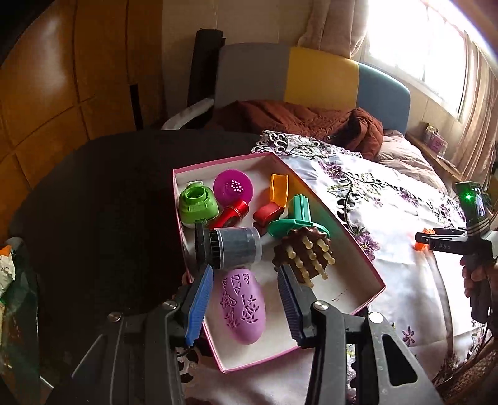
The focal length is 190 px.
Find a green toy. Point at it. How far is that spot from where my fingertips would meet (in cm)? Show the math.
Where the fingertips would meet: at (244, 267), depth: about 13.1 cm
Green toy: at (198, 204), depth: about 22.9 cm
Forward = object depth - fingertip depth = 22.9 - 13.1 = 9.8 cm
Right of the fingertips: about -5.7 cm
Down from the fingertips: about -5.1 cm
Distance = sqrt(forward^2 + right^2 + down^2) = sqrt(9.8^2 + (-5.7)^2 + (-5.1)^2) = 12.4 cm
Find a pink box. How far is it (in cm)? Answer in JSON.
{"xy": [353, 283], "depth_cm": 19.2}
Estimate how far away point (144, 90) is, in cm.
89.9
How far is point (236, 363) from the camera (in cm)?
13.6
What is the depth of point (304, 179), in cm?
33.9
